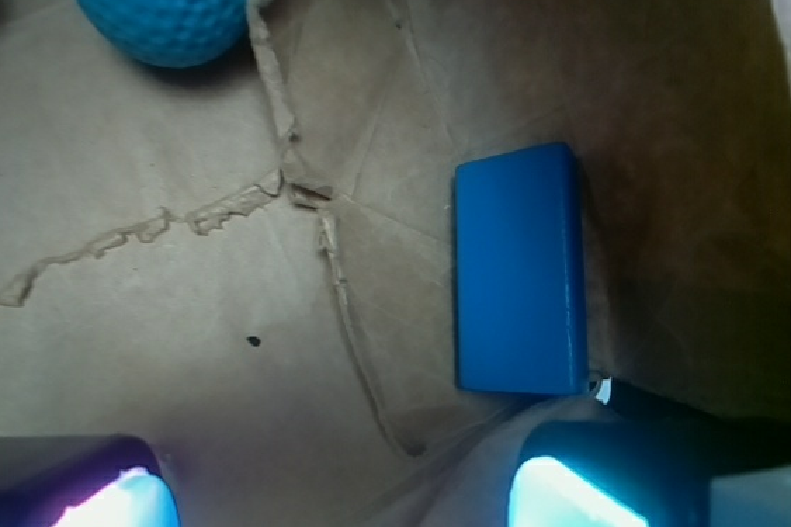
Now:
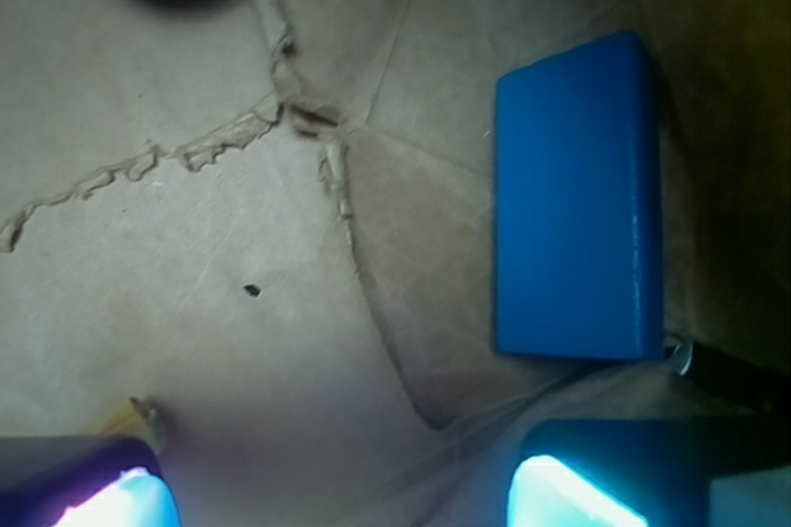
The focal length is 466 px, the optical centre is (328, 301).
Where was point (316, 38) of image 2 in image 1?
[310, 125]
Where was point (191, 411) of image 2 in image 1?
[199, 452]
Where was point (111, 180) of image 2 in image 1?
[124, 241]
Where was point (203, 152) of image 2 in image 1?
[211, 218]
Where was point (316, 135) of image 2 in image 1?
[314, 209]
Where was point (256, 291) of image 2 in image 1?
[257, 342]
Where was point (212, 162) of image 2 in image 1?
[219, 227]
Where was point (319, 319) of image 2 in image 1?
[314, 366]
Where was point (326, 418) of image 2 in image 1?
[321, 451]
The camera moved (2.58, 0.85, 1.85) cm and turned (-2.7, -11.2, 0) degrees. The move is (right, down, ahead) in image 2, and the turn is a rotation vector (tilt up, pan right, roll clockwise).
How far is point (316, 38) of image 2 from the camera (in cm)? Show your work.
In image 1: (310, 125)
Lens distortion: small
With the camera's turn undone = (310, 125) rotated by (2.7, 11.2, 0) degrees = (402, 97)
Shift in x = 402 − 316 = 86 px
Pixels from centre = 402 − 328 = 74 px
Depth = (focal length × move right − pixels from centre × move ahead) / shift = (466 × 2.58 − 74 × 1.85) / 86 = (1202.28 − 136.9) / 86 = 1065.38 / 86 = 12.4 cm
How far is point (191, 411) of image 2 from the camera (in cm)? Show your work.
In image 1: (199, 452)
Lens distortion: small
With the camera's turn undone = (199, 452) rotated by (2.7, 11.2, 0) degrees = (294, 423)
Shift in x = 294 − 191 = 103 px
Pixels from centre = 294 − 328 = -34 px
Depth = (focal length × move right − pixels from centre × move ahead) / shift = (466 × 2.58 − (-34) × 1.85) / 103 = (1202.28 − (-62.9)) / 103 = 1265.18 / 103 = 12.3 cm
